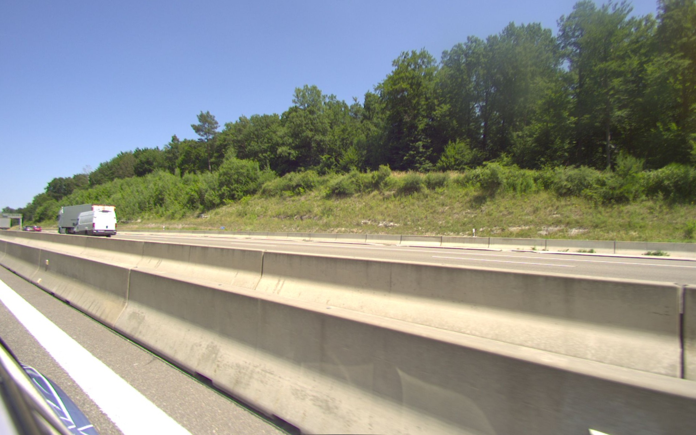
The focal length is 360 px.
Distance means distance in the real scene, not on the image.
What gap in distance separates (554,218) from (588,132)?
1067 inches

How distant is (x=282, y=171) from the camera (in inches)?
2977

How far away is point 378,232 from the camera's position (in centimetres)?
3608

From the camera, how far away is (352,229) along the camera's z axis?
38.5 m

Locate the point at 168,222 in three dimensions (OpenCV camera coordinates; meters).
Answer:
(-33.97, 1.15, 70.32)

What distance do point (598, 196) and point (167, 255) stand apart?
29415 millimetres

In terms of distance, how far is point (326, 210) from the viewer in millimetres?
44862

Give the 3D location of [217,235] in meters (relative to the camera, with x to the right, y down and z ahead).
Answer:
(-16.61, 2.53, 48.05)

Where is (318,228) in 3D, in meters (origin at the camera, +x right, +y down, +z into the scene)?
(-2.83, 1.34, 42.25)

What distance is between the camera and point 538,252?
2257 cm

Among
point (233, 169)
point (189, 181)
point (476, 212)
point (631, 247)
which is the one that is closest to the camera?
point (631, 247)

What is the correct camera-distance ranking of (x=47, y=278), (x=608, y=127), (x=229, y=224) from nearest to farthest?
(x=47, y=278) < (x=608, y=127) < (x=229, y=224)

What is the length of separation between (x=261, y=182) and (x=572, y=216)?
155 ft

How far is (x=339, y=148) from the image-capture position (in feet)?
224

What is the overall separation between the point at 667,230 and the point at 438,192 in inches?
731

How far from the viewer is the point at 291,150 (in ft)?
231

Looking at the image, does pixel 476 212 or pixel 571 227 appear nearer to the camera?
pixel 571 227

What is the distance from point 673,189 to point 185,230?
61.5 metres

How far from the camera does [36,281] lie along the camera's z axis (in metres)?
8.30

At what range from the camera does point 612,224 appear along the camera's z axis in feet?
80.2

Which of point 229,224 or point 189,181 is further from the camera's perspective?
point 189,181

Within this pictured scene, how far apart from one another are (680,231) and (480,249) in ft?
37.1
